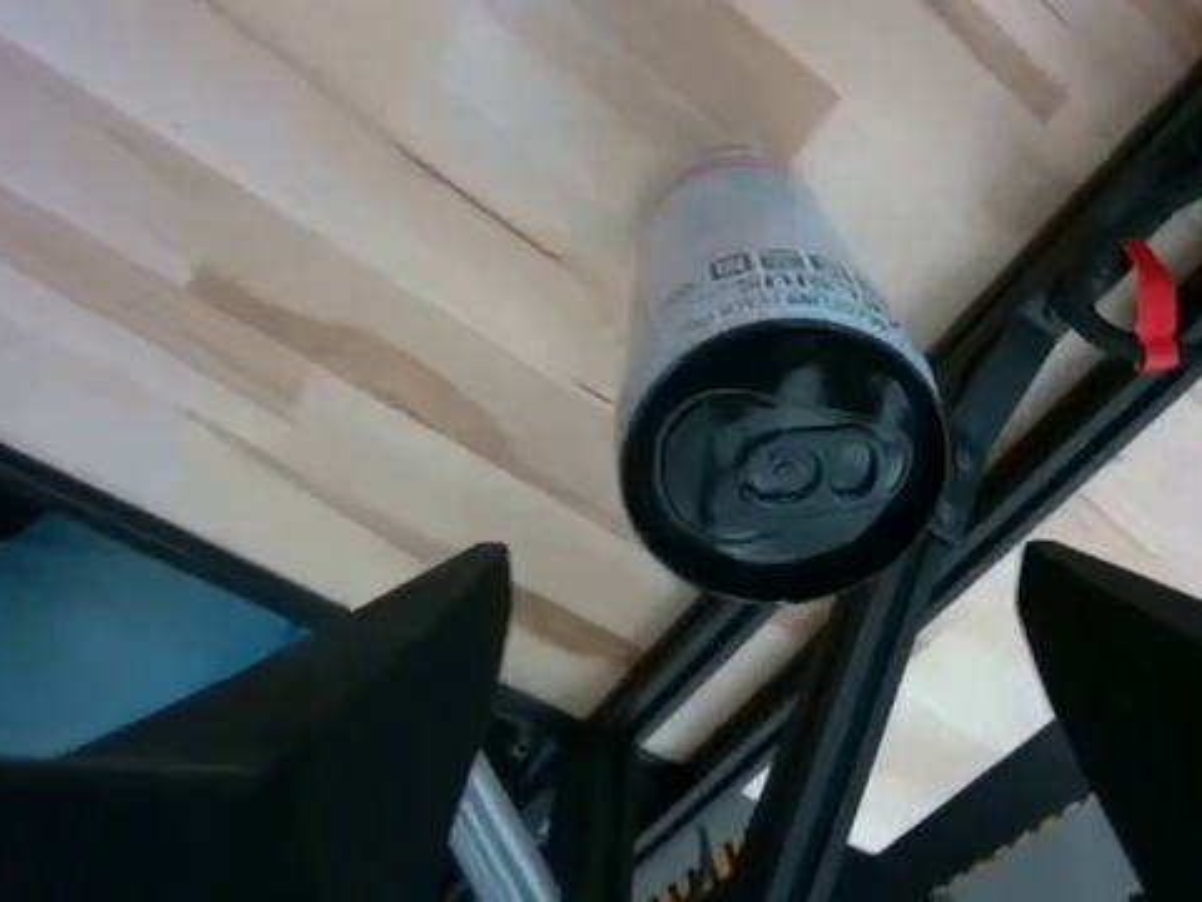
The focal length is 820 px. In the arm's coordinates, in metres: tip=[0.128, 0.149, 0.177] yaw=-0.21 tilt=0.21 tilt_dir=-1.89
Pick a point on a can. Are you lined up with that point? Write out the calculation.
Can: at (780, 414)
Spot straight below the gripper: (775, 464)
Gap right in the picture ≈ 0.000 m
Gap up in the picture ≈ 0.008 m
Picture right, in the arm's axes = (cos(yaw), sin(yaw)) = (cos(-0.21), sin(-0.21)) = (0.978, -0.208)
Picture up, in the arm's axes = (-sin(yaw), cos(yaw)) = (0.208, 0.978)
Move = gap right * picture right + gap up * picture up = 0.000 * (0.978, -0.208) + 0.008 * (0.208, 0.978) = (0.002, 0.008) m
New position = tip + move = (0.128, 0.149) + (0.002, 0.008) = (0.130, 0.157) m
Distance to move = sqrt(0.002^2 + 0.008^2) = 0.008 m
Lined up (within 0.02 m)? 0.008 < 0.02, so yes
